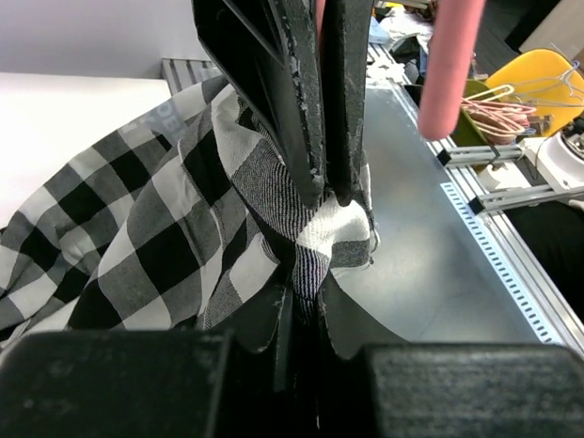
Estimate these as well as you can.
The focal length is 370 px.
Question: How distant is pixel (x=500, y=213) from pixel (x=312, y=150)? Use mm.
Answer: It's about 772 mm.

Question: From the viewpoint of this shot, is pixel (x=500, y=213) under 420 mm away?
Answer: No

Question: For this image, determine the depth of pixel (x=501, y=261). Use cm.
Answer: Estimated at 66 cm.

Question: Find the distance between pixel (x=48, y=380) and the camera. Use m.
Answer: Close to 0.03 m.

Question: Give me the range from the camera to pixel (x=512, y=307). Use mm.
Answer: I'd estimate 606 mm.

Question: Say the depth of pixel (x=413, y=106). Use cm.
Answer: Somewhere near 85 cm.

